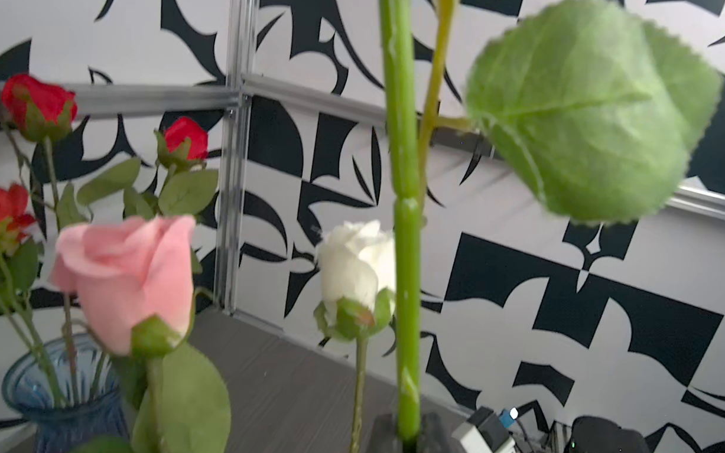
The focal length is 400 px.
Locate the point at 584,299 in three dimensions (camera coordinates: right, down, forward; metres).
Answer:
(0.382, 0.116, 0.642)

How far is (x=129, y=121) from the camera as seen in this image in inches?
24.77

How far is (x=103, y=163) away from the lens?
61.7 centimetres

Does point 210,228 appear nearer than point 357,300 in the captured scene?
No

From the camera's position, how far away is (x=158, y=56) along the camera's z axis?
2.080 feet

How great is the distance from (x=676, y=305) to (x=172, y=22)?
0.896 meters

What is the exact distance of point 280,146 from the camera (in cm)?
79.5

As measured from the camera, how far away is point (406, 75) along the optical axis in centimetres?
6.1

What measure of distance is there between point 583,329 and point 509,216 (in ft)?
0.744

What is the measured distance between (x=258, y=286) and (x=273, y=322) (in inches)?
3.29

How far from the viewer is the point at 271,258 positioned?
2.868 ft

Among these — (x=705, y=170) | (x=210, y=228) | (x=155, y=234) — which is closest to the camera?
(x=155, y=234)

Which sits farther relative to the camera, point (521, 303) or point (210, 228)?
point (210, 228)

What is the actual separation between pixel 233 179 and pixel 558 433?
2.550ft

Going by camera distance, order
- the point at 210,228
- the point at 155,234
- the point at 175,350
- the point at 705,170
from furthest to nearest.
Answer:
the point at 210,228 → the point at 705,170 → the point at 175,350 → the point at 155,234

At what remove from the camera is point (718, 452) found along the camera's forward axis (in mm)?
623

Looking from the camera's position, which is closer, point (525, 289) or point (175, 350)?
point (175, 350)

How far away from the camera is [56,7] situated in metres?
0.498

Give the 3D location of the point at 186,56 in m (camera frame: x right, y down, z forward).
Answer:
(-0.283, -0.261, 0.679)

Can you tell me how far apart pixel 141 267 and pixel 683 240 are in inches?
27.71

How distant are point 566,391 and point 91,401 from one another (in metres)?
0.702

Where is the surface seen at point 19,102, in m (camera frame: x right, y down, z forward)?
(-0.330, -0.113, 0.422)

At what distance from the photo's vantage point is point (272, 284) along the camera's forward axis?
2.925 feet
